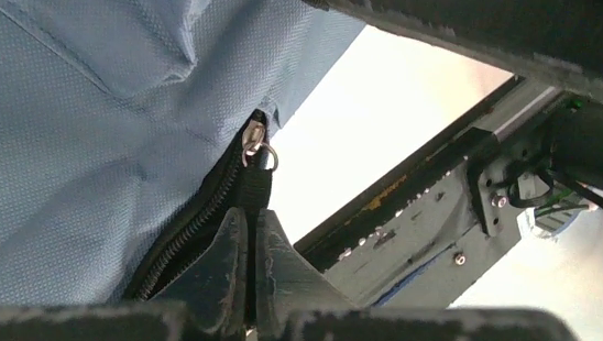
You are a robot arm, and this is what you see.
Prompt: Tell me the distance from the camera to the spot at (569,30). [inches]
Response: 4.4 inches

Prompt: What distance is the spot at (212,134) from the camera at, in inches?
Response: 6.3 inches

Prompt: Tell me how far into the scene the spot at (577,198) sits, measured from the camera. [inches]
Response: 17.7 inches

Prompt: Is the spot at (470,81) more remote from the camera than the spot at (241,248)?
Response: yes

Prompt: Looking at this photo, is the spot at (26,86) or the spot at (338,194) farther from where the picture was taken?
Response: the spot at (338,194)

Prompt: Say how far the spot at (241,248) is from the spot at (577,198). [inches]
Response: 16.8 inches

